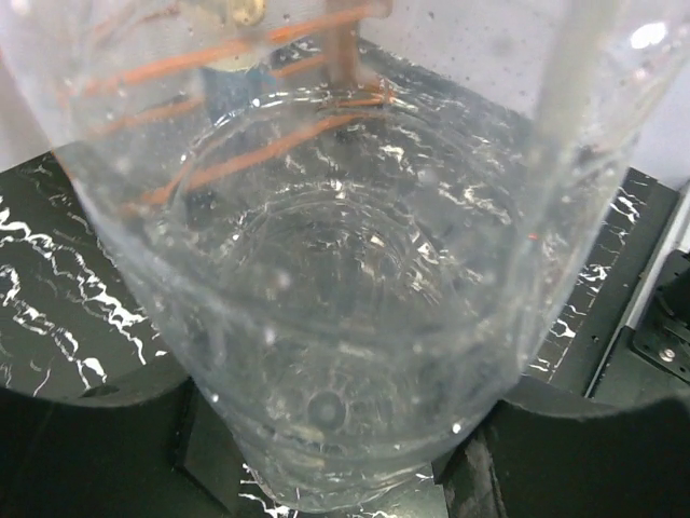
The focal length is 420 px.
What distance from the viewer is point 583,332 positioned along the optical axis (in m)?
0.50

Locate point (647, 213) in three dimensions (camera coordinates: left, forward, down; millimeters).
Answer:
(-460, 635, -76)

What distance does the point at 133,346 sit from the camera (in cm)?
43.5

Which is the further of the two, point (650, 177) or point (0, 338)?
point (650, 177)

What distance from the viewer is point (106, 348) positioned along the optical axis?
1.416ft

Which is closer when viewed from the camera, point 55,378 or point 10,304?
point 55,378

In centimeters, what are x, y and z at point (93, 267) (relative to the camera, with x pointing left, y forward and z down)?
(29.7, 48.9, 0.5)

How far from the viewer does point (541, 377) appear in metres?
0.46

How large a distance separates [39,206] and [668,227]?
2.883 feet

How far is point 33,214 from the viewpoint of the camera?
0.53 metres

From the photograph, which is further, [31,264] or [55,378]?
[31,264]

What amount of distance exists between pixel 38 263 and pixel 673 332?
29.48 inches

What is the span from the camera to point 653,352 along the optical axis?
0.47 m

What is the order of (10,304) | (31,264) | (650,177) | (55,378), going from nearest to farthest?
(55,378)
(10,304)
(31,264)
(650,177)

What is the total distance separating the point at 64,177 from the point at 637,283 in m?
0.79

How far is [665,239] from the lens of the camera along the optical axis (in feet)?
1.96

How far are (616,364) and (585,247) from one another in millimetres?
163

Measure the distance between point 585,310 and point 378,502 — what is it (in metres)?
0.34

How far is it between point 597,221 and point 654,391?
0.24 m

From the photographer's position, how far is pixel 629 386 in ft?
1.49

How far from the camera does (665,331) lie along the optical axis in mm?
490

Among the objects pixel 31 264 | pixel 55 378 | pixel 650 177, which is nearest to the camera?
pixel 55 378

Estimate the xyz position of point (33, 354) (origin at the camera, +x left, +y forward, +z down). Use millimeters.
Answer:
(317, 421, 93)
